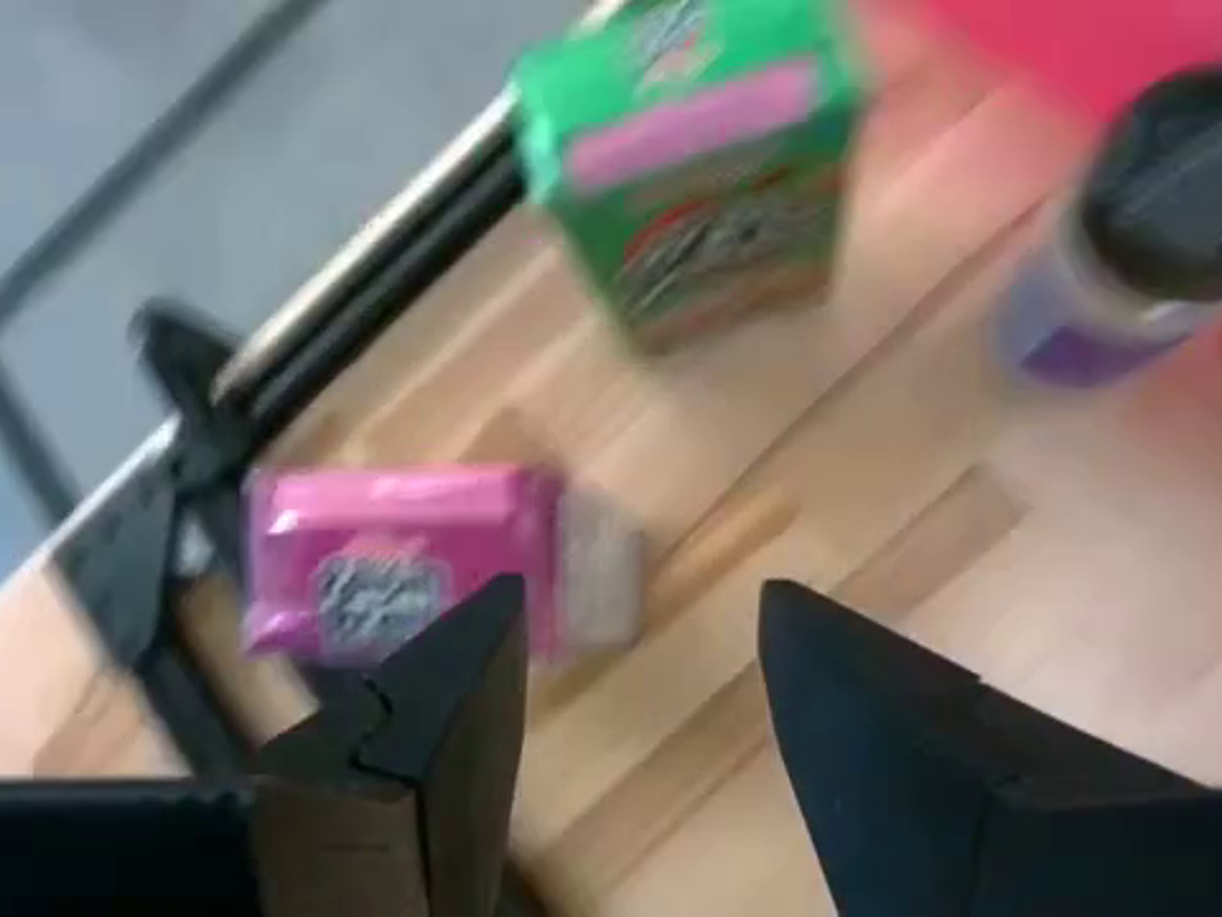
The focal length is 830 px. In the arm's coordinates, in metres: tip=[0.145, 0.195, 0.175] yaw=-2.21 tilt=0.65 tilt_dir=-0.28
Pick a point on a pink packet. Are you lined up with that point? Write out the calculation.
Pink packet: at (408, 554)
Where the gripper would land if lowered straight down: (739, 653)
Error right in the picture ≈ -0.058 m
Error up in the picture ≈ 0.017 m
Picture right, in the arm's axes = (cos(yaw), sin(yaw)) = (cos(-2.21), sin(-2.21)) = (-0.597, -0.803)
Picture up, in the arm's axes = (-sin(yaw), cos(yaw)) = (0.803, -0.597)
Move = error right × picture right + error up × picture up = -0.058 × (-0.597, -0.803) + 0.017 × (0.803, -0.597) = (0.048, 0.036) m
New position = tip + move = (0.145, 0.195) + (0.048, 0.036) = (0.193, 0.231) m
Distance to move = √(0.048² + 0.036²) = 0.060 m
Lined up (within 0.02 m)? 0.060 ≥ 0.02, so no
